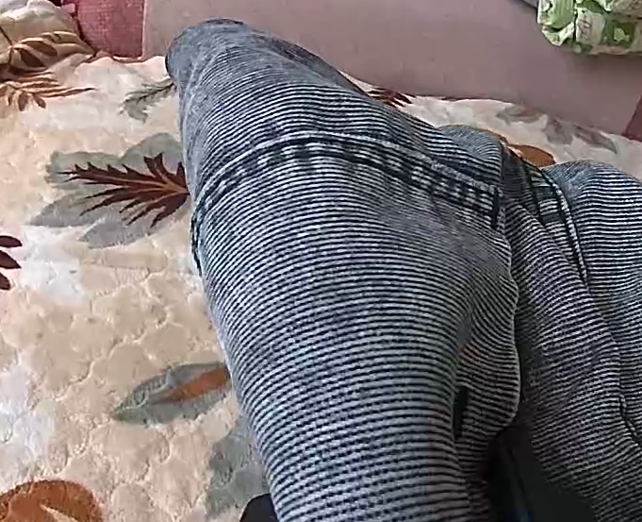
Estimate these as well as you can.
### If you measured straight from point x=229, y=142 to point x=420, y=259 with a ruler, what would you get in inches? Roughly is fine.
approx 2 inches

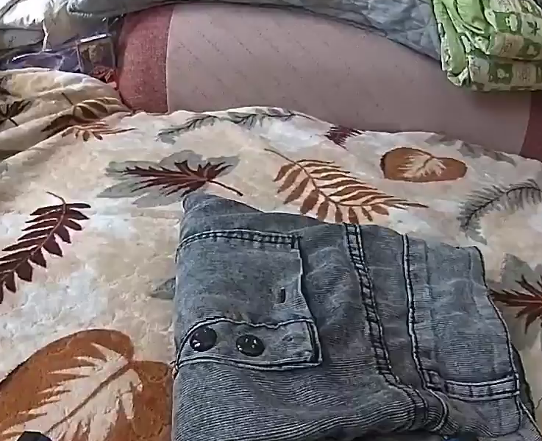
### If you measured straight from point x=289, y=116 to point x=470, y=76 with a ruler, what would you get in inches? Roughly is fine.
approx 11 inches

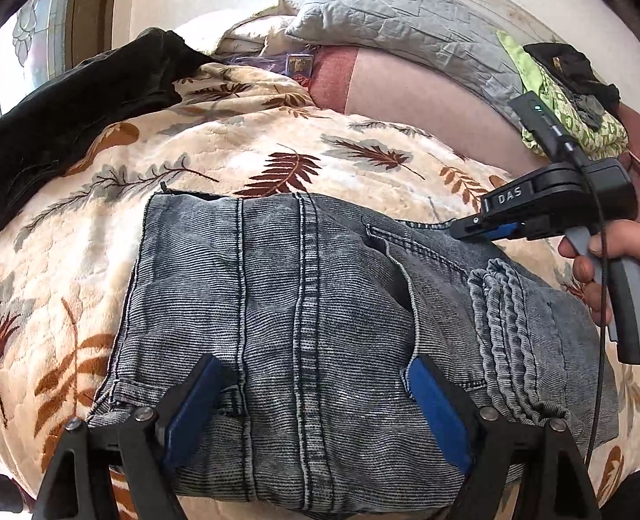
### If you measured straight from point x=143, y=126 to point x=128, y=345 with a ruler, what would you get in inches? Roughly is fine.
approx 13 inches

